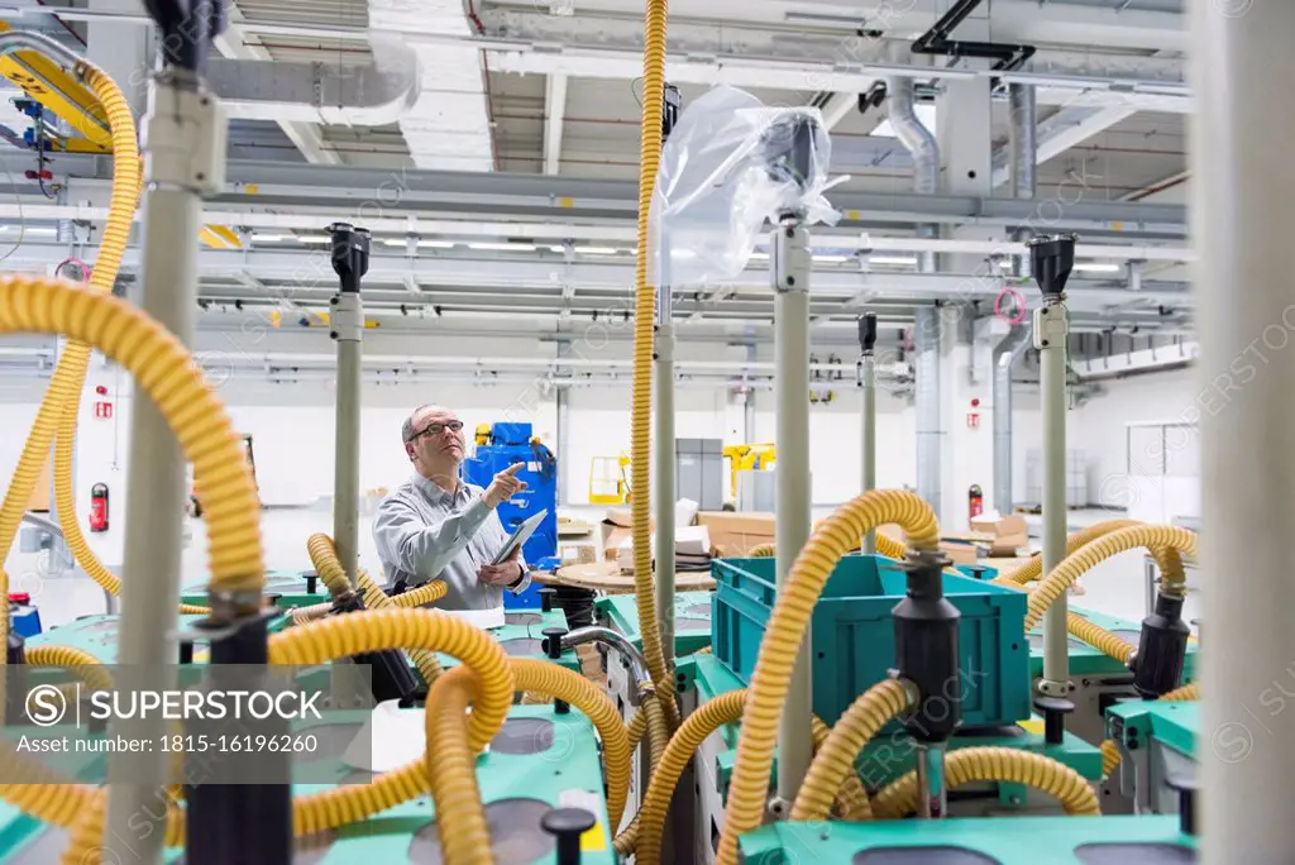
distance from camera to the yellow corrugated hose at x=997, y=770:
1.64 m
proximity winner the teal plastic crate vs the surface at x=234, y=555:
the surface at x=234, y=555
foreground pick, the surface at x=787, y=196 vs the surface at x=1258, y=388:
the surface at x=1258, y=388
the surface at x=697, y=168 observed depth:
1.84 m
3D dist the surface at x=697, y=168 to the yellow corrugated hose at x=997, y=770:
1.37 m
